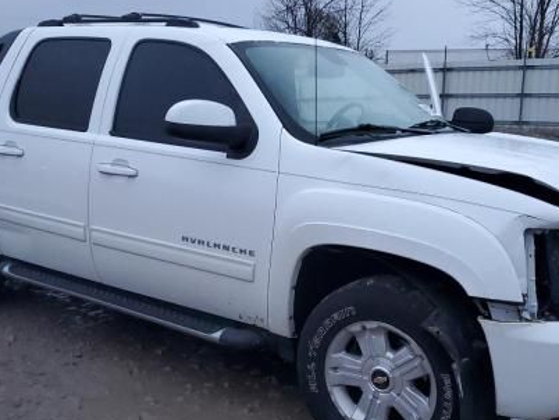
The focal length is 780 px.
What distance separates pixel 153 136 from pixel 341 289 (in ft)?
4.36

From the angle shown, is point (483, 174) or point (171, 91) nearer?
point (483, 174)

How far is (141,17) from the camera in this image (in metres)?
4.62

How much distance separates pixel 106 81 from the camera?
4334 mm

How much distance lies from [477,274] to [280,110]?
128cm

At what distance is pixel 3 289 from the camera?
19.2 ft

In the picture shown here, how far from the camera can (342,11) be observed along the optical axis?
91.2ft

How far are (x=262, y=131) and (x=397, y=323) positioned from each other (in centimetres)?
109

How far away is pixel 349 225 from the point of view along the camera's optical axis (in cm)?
322

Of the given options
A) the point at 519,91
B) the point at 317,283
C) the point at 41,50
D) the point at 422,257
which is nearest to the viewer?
the point at 422,257

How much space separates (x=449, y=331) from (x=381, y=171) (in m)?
0.70

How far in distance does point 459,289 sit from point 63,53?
9.25 ft

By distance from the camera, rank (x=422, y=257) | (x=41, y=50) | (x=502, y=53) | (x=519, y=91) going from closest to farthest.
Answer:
(x=422, y=257) → (x=41, y=50) → (x=519, y=91) → (x=502, y=53)

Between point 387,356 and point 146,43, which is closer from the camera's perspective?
point 387,356

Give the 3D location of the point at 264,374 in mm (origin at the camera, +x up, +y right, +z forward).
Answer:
(-933, -83, 4405)

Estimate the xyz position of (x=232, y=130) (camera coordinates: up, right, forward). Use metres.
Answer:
(0.36, -0.21, 3.54)

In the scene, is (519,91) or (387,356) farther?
(519,91)

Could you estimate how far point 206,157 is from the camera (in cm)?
375

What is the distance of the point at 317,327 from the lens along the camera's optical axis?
3.41m

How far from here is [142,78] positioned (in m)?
4.22

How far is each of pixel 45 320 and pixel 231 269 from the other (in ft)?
7.06

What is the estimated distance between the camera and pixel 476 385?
3.02 m

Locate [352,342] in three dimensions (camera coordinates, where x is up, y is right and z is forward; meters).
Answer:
(-0.59, 0.32, 3.44)
